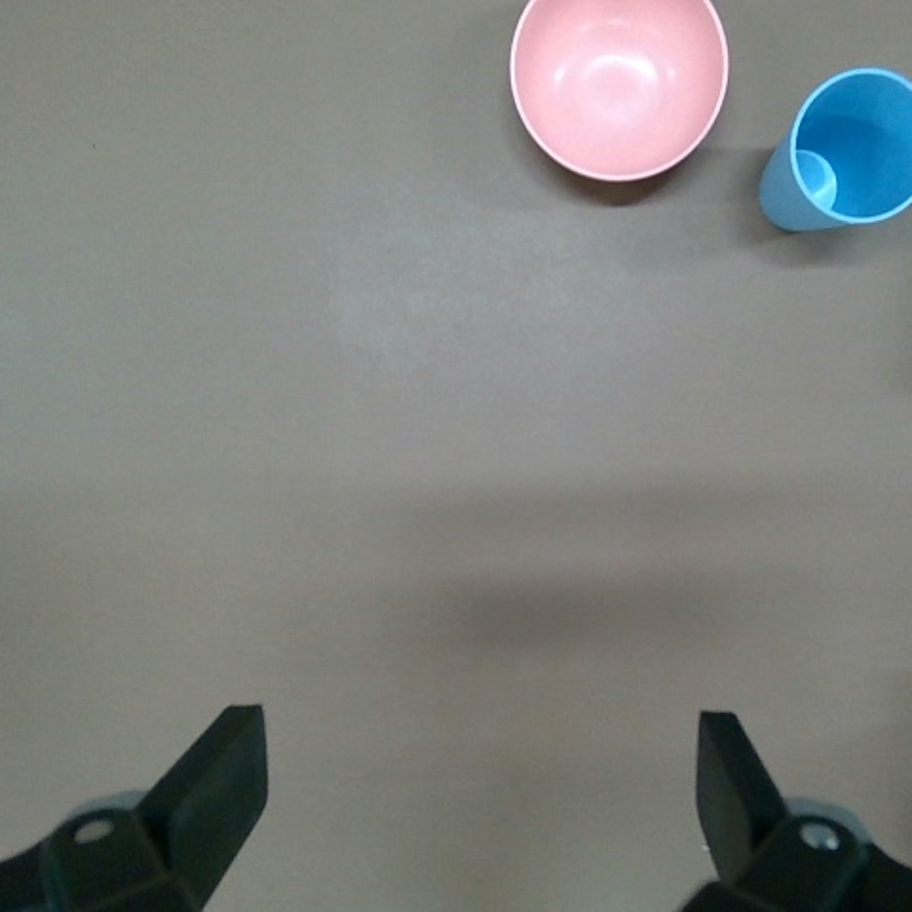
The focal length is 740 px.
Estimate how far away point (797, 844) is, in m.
0.102
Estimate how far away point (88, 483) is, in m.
0.539
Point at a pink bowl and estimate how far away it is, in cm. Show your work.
Location: (618, 80)
Edges: (513, 90), (724, 90)
Size in pixels = 724 − 513 = 211 px
Physical size ≈ 13.4 cm
Depth = focal length × physical size / size in pixels = 740 × 13.4 / 211 = 47.0 cm
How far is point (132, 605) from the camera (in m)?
0.551
